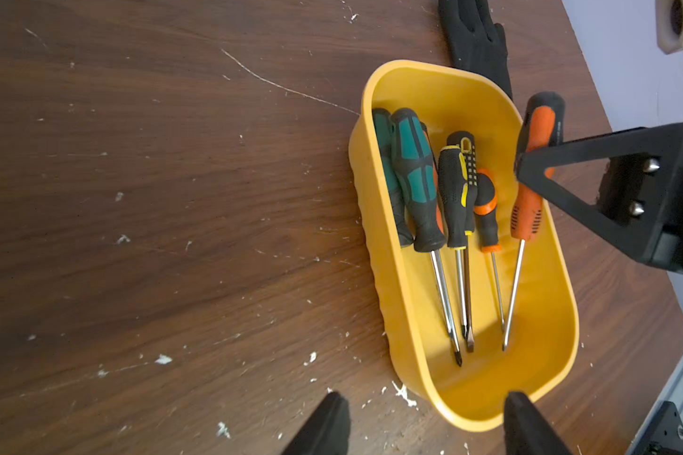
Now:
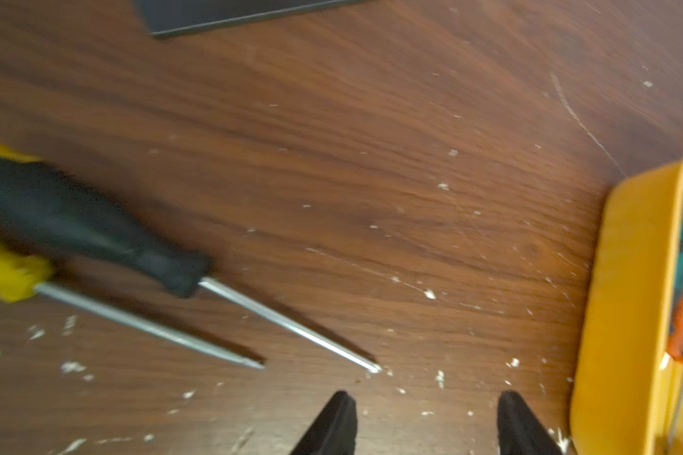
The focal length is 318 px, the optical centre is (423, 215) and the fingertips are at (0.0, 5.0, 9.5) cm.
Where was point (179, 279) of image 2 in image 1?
out of view
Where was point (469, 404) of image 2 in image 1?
[275, 429]
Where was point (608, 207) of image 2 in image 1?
[350, 159]
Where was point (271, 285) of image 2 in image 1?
out of view
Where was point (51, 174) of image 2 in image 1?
out of view
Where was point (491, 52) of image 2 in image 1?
[119, 61]
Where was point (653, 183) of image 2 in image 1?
[360, 120]
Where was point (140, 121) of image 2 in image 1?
out of view
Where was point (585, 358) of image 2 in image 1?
[382, 307]
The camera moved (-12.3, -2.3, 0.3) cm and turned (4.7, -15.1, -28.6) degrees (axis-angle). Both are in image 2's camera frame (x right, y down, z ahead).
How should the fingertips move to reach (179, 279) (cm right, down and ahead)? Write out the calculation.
Same point in image 1: out of view, so can't triangulate
Depth by eye: about 13.8 cm
Right of the camera: about -10.6 cm
Down from the camera: about 2.6 cm
Offset = (right, down, depth) - fingertips = (-10.6, 2.6, 13.8) - (0.0, 5.0, 9.5) = (-10.6, -2.4, 4.3) cm
Between the fingers? no
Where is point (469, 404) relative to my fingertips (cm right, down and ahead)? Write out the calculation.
Same point in image 1: (275, 429)
Lens distortion: small
Corrected for the turn = (275, 429) rotated by (-4.7, 15.1, 28.6) degrees = (279, 367)
Disparity in x = 279 - 469 = -190 px
Pixels from centre = 279 - 423 = -144 px
Depth = (focal length * move right - pixels from centre * move ahead) / disparity = (318 * (-12.3) - (-144) * 0.3) / (-190) = (-3911.4 - (-43.2)) / (-190) = -3868.2 / (-190) = 20.4 cm
Right of the camera: about 3.0 cm
Down from the camera: about 11.3 cm
Offset = (right, down, depth) - fingertips = (3.0, 11.3, 20.4) - (0.0, 5.0, 9.5) = (3.0, 6.3, 10.9) cm
Between the fingers? no
